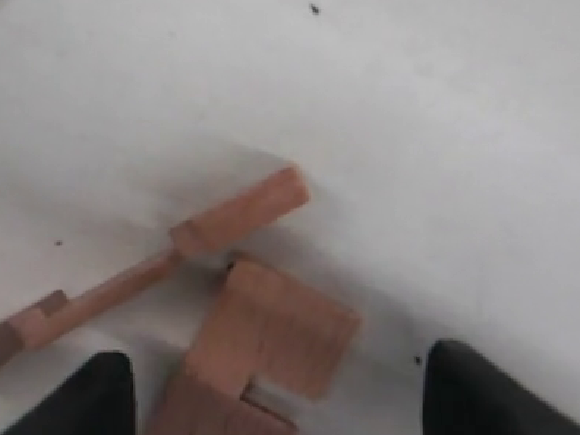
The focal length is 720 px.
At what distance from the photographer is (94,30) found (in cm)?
12.6

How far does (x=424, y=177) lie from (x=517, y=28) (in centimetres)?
2.9

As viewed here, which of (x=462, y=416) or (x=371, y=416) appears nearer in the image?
(x=462, y=416)

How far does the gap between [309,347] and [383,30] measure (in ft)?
0.185

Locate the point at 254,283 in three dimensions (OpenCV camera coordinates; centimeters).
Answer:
(-0.6, 1.1, 12.4)

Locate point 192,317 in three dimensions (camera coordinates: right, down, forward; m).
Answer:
(-0.018, 0.018, 0.132)

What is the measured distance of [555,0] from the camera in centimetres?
12.6

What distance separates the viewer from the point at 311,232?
0.427 feet

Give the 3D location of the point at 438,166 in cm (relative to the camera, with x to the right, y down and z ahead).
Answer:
(2.6, -0.9, 12.9)

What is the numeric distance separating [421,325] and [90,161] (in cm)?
6.7

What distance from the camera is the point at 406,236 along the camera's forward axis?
130mm

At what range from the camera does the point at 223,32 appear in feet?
0.413

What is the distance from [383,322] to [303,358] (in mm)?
17

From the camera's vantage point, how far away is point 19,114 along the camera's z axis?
0.418 ft

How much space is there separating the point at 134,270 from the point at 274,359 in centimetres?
2.9

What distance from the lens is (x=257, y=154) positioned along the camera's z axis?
5.05 inches

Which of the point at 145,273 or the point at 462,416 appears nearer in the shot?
the point at 462,416

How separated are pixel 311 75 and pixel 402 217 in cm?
3.0

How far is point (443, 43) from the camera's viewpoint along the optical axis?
12.7 centimetres

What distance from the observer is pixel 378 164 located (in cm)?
12.9
